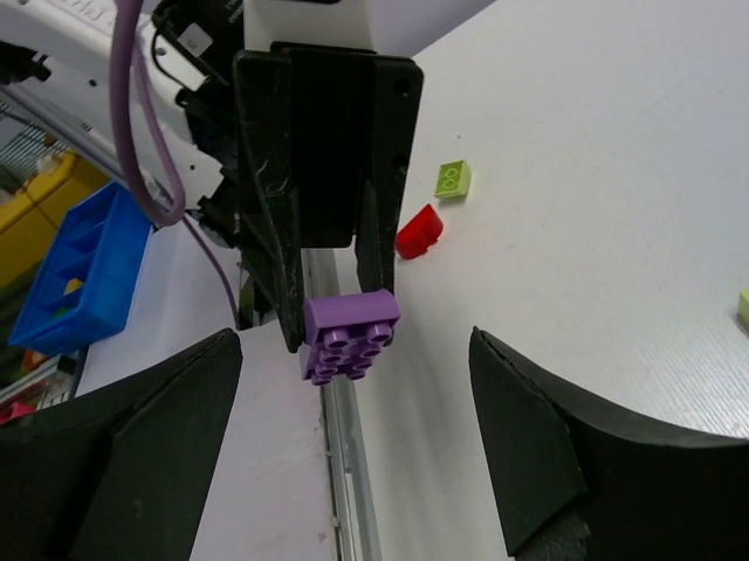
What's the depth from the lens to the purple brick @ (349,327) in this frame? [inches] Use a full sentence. Along the camera's viewing axis, the purple brick @ (349,327) is 6.8in out.
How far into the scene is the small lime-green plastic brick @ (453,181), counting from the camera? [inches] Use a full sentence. In camera coordinates, the small lime-green plastic brick @ (453,181) has a depth of 20.6in.
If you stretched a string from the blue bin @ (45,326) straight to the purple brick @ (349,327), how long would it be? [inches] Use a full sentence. The segment joining the blue bin @ (45,326) and the purple brick @ (349,327) has a length of 31.7in.
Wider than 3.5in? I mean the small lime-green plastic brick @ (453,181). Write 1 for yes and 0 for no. 0
